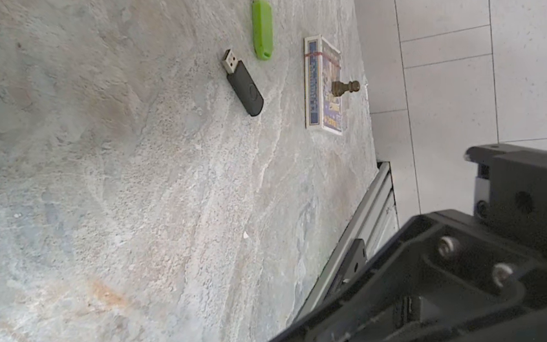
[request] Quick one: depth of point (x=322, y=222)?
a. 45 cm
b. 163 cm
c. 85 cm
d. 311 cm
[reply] a. 45 cm
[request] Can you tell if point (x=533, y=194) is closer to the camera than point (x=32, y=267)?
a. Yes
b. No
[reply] a. Yes
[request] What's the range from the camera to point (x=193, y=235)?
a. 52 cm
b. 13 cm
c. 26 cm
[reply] c. 26 cm
